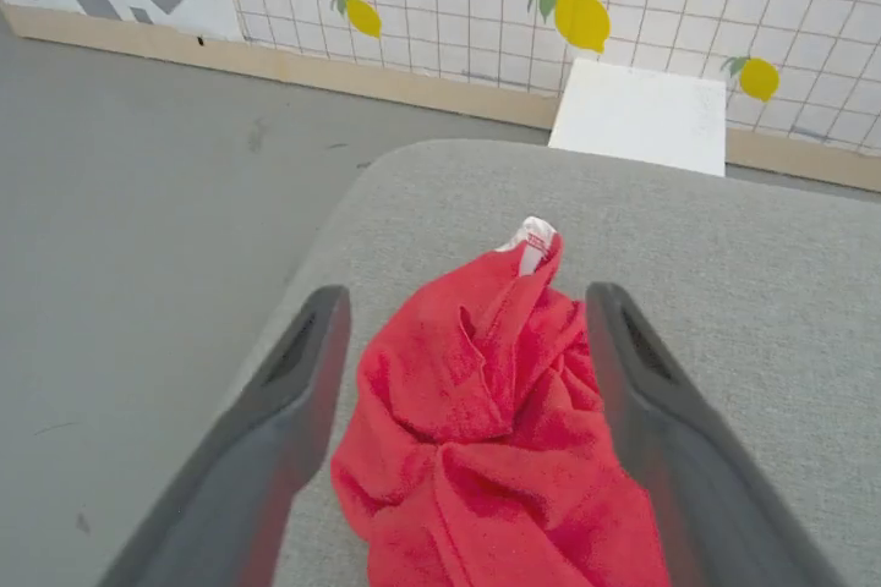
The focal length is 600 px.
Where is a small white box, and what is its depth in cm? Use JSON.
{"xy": [639, 115], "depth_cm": 79.6}
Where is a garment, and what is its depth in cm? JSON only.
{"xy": [497, 505], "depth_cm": 19.8}
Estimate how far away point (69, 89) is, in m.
1.094
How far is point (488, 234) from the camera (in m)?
0.382
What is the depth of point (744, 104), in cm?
85.1
